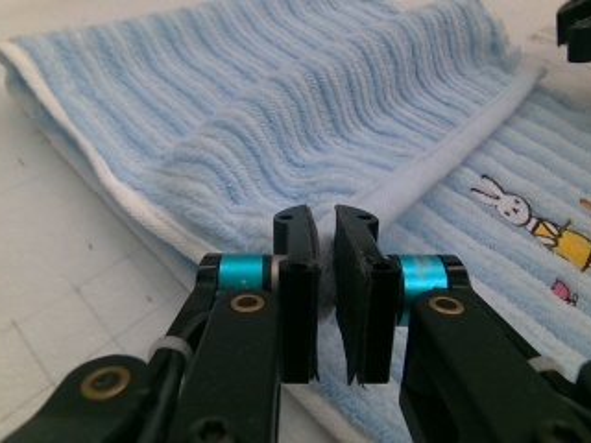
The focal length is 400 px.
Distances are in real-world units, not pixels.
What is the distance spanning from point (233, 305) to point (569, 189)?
20.0 cm

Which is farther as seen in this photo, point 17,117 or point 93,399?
point 17,117

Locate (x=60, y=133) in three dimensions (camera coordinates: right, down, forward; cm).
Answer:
(-10.0, -3.7, 16.6)

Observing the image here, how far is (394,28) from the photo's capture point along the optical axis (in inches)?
8.40

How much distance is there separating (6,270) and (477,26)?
27.5cm

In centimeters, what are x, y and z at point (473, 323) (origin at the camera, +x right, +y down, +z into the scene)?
(2.9, 1.7, 6.6)

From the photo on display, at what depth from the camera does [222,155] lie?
0.15 metres

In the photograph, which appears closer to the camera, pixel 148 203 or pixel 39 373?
pixel 39 373

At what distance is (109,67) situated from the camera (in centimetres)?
19.2

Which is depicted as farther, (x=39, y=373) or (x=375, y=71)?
(x=375, y=71)

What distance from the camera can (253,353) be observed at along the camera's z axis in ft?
0.19

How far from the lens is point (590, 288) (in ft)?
0.53

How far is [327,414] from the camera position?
0.11 meters

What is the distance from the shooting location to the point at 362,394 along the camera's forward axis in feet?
0.32

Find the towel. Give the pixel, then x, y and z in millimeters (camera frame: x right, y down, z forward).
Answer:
[261,119], at (-15, -44, 172)

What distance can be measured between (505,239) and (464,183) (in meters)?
0.03

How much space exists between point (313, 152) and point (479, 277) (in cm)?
8.7

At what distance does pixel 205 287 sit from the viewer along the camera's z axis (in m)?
0.08
